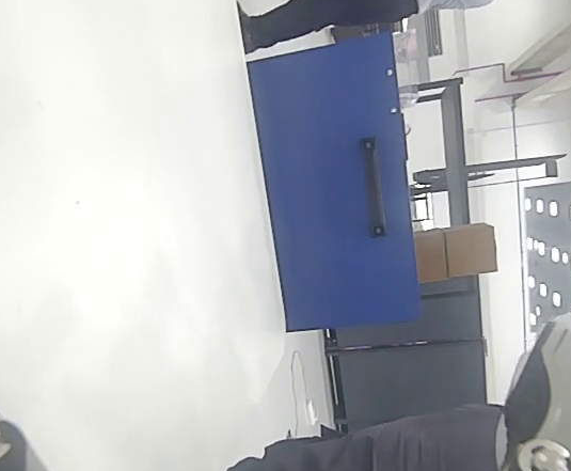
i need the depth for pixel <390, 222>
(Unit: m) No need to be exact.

I'd estimate 0.7 metres.

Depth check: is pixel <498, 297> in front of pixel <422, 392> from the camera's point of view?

no

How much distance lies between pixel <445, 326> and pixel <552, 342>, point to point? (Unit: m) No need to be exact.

It's about 4.2 metres.

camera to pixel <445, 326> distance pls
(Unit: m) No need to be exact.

Roughly 4.1 metres from the viewpoint.

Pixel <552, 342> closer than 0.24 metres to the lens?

yes

